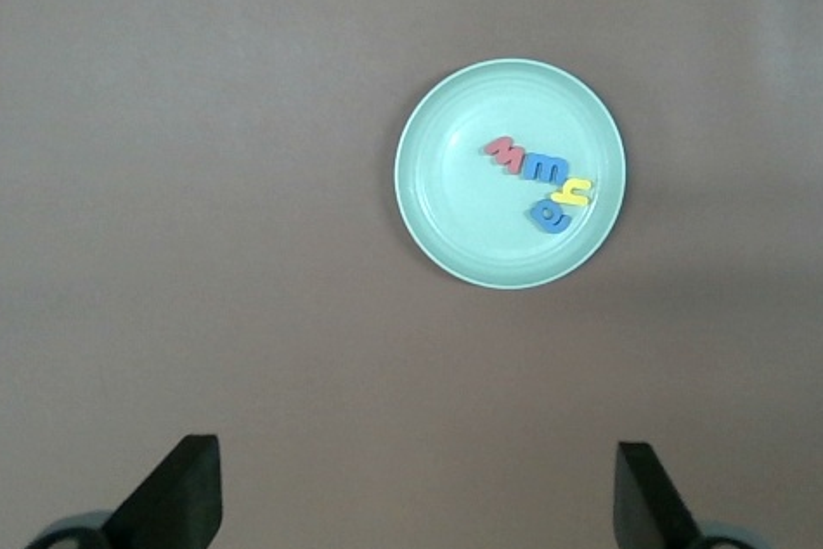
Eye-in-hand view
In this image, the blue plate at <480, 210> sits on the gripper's right.
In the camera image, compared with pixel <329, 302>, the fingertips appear lower.
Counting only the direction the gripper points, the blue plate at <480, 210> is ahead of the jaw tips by 17.6in.
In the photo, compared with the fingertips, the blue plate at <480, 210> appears higher.
